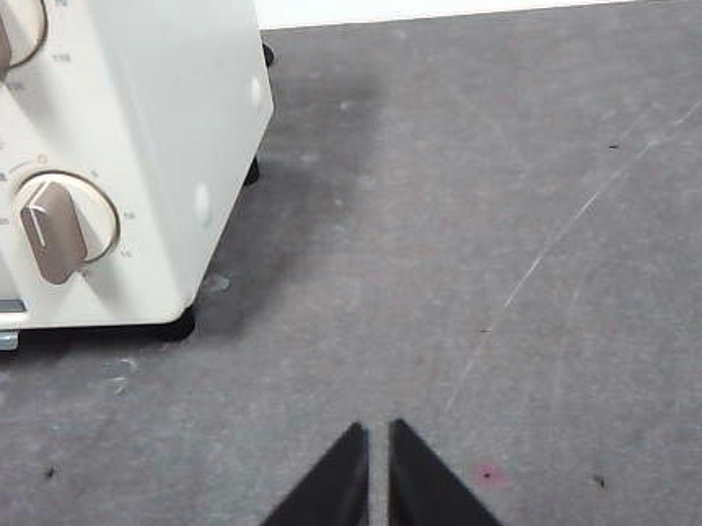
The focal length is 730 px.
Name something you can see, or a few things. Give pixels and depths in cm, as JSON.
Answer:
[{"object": "oven", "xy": [149, 74], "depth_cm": 26.4}]

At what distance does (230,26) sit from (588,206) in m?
0.20

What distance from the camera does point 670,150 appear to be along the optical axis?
42.6 centimetres

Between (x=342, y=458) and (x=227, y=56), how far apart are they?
288 mm

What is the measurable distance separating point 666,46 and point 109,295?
469 mm

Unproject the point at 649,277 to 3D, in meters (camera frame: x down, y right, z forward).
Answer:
(0.007, 0.135, 0.330)

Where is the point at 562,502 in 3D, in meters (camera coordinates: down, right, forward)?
(0.078, 0.069, 0.238)

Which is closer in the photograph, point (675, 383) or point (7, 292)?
point (675, 383)

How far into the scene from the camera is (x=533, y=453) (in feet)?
0.84

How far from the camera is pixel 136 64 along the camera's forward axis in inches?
9.98

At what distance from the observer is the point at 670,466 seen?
245 millimetres

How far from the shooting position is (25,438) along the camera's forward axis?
0.29 meters

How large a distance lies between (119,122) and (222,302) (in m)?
0.12

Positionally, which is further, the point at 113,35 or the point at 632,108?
the point at 632,108

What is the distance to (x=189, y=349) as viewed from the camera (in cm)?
32.5

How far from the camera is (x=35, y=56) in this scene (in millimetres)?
234

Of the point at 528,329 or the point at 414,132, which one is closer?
the point at 528,329

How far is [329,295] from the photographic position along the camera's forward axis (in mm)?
346
